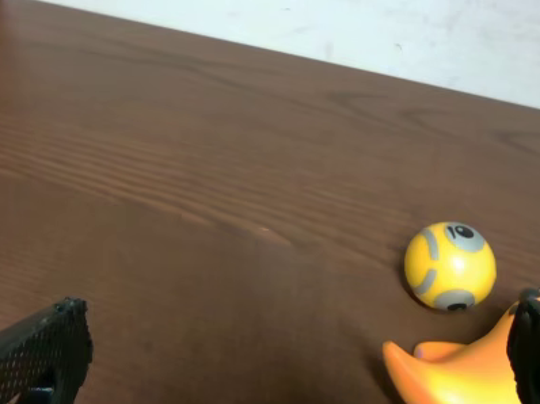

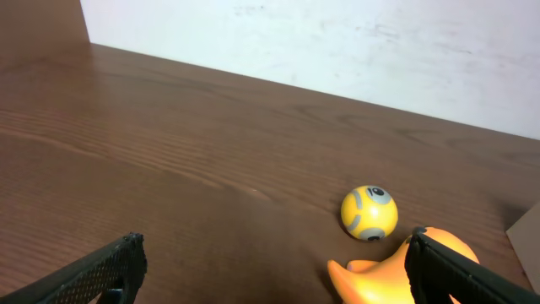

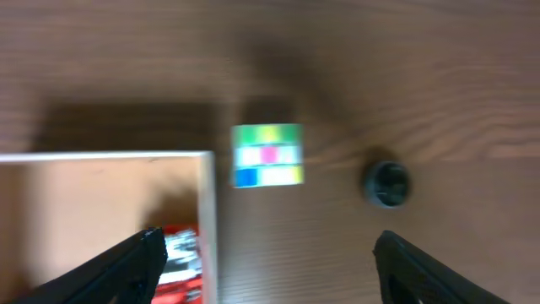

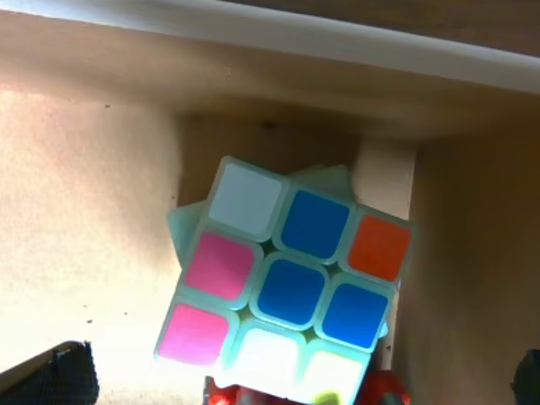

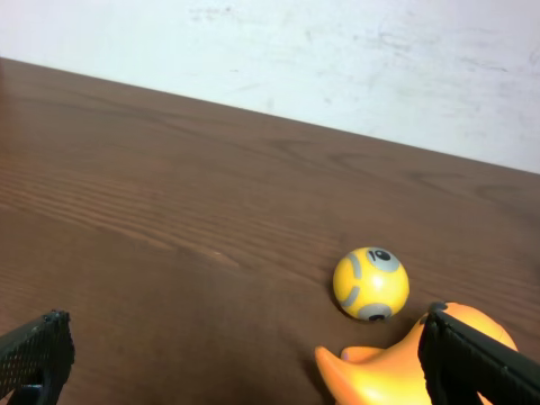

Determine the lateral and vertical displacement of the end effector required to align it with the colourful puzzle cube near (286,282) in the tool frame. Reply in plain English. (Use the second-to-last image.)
Aligning the claw with the colourful puzzle cube near (286,282) in the end effector's frame takes 0.3cm left and 0.8cm up.
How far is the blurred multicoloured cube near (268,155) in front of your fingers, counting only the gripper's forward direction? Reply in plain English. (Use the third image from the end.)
The approach depth from the fingertips to the blurred multicoloured cube near (268,155) is about 15.0cm.
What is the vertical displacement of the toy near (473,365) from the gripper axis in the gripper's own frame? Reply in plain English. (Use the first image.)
To bring the jaws onto the toy near (473,365) vertically in the wrist view, the gripper should travel 10.5cm down.
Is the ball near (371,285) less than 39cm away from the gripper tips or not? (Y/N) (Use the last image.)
Y
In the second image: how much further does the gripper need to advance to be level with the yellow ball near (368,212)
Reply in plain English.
The approach depth from the fingertips to the yellow ball near (368,212) is about 14.8cm.
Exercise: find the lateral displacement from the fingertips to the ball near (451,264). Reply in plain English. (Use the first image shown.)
I need to move sideways to line up with the ball near (451,264), and the move is 9.8cm right.
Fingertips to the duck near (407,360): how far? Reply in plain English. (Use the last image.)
The distance separating the duck near (407,360) from the fingertips is 16.4cm.
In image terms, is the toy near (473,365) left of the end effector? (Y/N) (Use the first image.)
N
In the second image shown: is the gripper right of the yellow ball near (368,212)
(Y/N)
N
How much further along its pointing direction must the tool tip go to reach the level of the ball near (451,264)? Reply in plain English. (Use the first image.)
Looking down the gripper's axis, the fingertips are behind the ball near (451,264) by 14.7cm.
